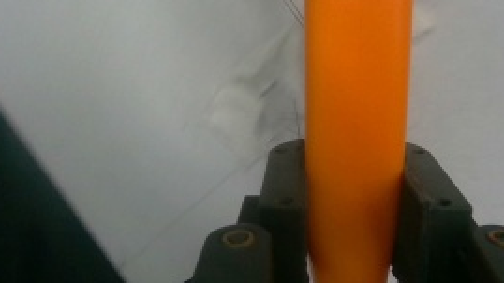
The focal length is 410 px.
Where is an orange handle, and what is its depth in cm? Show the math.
Position in the image: (358, 115)
Edge pixels: (306, 151), (403, 151)
Size in pixels = 403 − 306 = 97 px
Real size ≈ 2.1 cm
Distance from the camera = focal length × real size / size in pixels = 410 × 2.1 / 97 = 8.9 cm
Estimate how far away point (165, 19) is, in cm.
19.8
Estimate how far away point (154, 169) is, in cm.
18.9
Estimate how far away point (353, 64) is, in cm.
8.1
